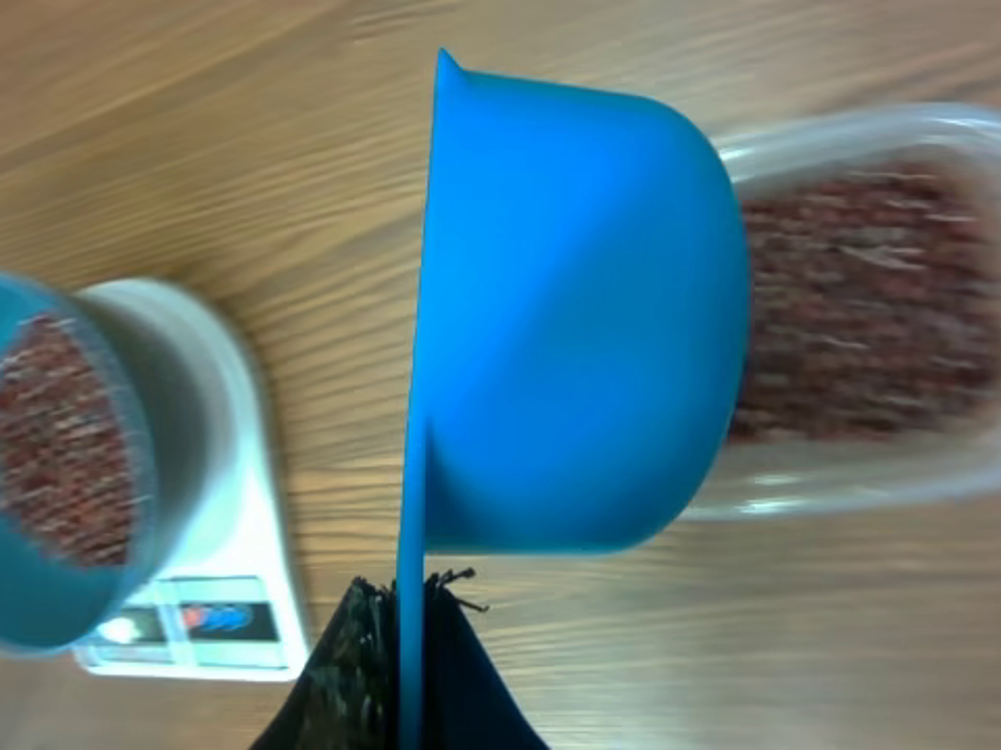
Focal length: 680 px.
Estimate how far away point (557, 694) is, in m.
0.318
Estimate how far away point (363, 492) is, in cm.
34.1
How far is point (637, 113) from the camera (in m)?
0.112
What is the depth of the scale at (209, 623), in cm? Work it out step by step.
Physical span ~ 21.1 cm
Edge pixels: (190, 677), (192, 296)
Apparent span = sqrt((192 - 190)**2 + (677 - 296)**2) = 381 px
Depth = focal length * physical span / apparent span = 680 * 21.1 / 381 = 37.7 cm
